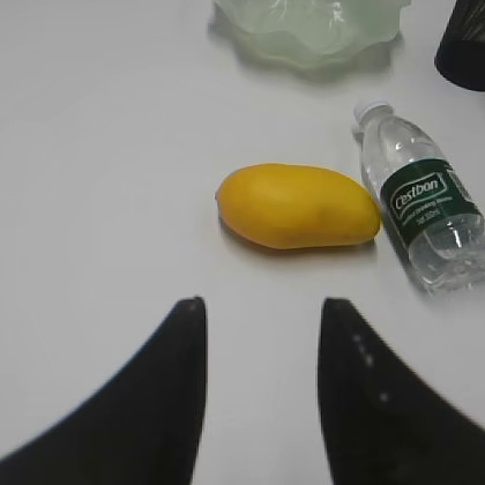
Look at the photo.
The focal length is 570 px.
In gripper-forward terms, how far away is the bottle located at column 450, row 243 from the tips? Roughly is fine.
That'd be 0.25 meters.
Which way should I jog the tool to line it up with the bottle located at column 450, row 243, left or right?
From what I can see, right.
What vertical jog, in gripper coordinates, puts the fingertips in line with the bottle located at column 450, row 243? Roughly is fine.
Shift 0.10 meters down.
